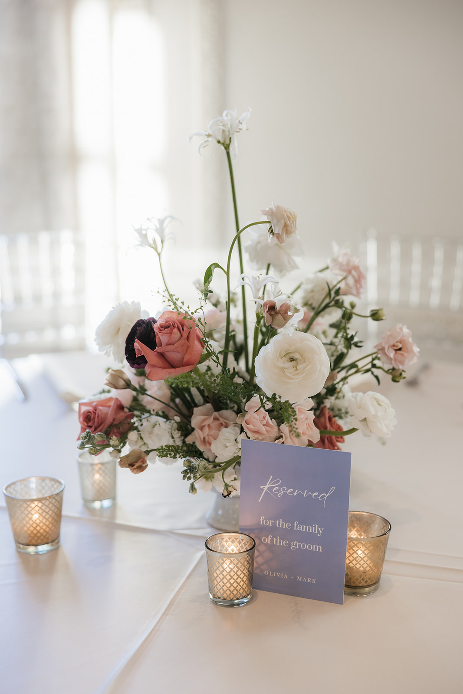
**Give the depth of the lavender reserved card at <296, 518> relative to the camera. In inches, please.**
36.5 inches.

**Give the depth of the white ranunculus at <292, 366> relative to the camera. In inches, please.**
33.8 inches.

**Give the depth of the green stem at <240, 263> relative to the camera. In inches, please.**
38.9 inches.

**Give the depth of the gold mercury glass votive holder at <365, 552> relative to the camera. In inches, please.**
36.2 inches.

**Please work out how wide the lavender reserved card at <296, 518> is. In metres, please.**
0.120 metres.

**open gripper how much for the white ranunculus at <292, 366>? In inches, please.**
2.9 inches.

